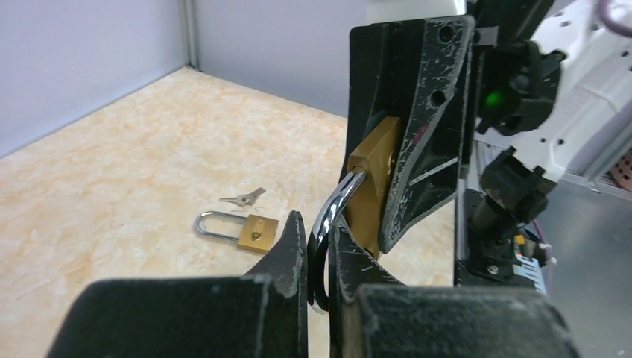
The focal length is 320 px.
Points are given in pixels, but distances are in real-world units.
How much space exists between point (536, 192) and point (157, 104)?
2.311 ft

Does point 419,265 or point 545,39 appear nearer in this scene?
point 545,39

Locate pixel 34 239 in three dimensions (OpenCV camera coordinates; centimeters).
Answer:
(-36.1, 7.6, 40.1)

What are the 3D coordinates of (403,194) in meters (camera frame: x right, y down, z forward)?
(0.041, 0.008, 0.161)

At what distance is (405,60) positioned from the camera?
183mm

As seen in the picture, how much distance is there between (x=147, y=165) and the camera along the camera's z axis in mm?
533

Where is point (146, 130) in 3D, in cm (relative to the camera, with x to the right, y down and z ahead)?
(-33.0, -9.2, 60.4)

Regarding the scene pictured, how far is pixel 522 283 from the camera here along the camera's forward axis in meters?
0.467

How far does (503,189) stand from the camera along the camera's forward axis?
0.452m

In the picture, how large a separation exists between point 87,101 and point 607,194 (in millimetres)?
1102

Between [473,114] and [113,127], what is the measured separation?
62.9cm

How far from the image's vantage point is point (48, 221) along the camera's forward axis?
1.389 ft

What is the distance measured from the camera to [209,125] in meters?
0.649

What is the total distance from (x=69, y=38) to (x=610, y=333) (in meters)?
0.957

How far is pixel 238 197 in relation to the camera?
51.0 centimetres

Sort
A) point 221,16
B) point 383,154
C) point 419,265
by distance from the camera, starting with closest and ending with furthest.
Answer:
point 383,154
point 419,265
point 221,16

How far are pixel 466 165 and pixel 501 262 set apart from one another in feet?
1.180

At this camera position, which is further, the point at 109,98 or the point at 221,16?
the point at 221,16

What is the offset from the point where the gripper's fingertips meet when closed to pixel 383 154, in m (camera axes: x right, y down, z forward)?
(0.030, -0.031, 0.006)

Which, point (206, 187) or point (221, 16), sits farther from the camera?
point (221, 16)

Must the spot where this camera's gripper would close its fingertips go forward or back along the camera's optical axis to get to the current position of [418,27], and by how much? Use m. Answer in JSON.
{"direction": "forward", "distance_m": 0.026}

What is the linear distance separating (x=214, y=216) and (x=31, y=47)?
1.332 ft

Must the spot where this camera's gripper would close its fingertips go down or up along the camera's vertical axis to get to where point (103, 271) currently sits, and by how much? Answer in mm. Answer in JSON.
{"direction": "down", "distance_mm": 92}

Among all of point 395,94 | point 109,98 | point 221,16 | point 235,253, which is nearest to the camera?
point 395,94

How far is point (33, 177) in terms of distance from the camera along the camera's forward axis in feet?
1.549

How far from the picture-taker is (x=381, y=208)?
0.505 feet

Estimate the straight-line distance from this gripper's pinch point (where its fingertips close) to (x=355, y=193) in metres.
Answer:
0.021
